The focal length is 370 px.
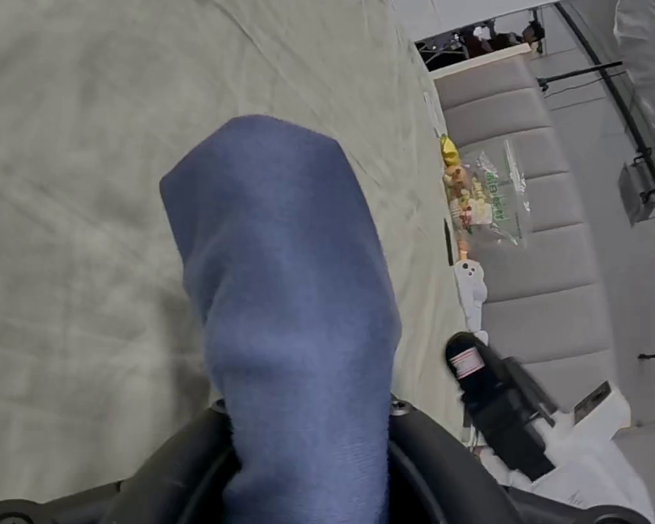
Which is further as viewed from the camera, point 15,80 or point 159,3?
point 159,3

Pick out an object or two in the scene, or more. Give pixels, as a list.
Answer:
- shirt (285, 297)

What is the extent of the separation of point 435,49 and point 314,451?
4415 millimetres

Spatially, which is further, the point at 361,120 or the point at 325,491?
the point at 361,120

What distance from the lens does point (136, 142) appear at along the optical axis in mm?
138

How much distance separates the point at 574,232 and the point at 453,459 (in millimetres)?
972

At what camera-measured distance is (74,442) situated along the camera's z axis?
9.8cm

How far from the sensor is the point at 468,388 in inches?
10.26

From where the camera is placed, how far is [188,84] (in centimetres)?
16.8

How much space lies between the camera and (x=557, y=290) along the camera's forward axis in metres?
0.815

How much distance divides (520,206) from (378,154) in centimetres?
46.8

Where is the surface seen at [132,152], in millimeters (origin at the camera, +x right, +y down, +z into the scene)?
(-81, -44, 135)

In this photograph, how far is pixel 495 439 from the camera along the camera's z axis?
9.17 inches

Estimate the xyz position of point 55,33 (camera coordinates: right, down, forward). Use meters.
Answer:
(-0.106, -0.086, 0.100)

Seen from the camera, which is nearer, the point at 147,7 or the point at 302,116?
the point at 147,7

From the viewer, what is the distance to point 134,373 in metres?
0.125

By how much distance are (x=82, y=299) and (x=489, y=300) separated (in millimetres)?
929

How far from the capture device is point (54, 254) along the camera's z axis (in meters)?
0.103
